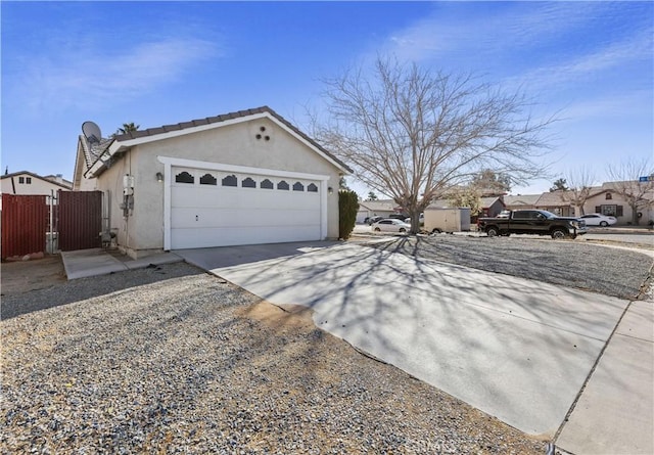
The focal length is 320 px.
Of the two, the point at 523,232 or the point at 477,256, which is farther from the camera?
the point at 523,232

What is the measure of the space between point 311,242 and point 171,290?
675 cm

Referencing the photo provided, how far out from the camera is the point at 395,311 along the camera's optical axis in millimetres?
4613

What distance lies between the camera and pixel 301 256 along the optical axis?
8922mm

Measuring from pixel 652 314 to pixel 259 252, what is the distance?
8347 millimetres

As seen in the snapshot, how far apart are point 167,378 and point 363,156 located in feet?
48.9

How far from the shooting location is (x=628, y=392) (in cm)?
280

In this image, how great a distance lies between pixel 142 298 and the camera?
5176mm

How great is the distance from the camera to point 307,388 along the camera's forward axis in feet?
8.89

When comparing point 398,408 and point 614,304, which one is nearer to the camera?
point 398,408

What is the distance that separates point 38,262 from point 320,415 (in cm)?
1147

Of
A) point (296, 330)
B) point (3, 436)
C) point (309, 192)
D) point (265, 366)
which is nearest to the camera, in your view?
point (3, 436)

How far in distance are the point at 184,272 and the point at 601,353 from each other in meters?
7.18

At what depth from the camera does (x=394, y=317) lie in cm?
438

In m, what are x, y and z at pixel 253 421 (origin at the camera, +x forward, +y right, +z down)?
(2.26, -0.52, 1.39)

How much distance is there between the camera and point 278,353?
131 inches

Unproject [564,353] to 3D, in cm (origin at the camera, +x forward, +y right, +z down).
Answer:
(348, 261, 138)

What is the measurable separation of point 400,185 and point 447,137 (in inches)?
130

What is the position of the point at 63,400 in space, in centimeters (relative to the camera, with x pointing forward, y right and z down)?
(246, -204, 134)

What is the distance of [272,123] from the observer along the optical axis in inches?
442

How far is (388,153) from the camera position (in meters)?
16.5

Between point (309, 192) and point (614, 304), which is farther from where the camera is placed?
point (309, 192)

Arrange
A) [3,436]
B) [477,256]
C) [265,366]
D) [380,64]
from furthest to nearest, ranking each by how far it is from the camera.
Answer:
[380,64] → [477,256] → [265,366] → [3,436]
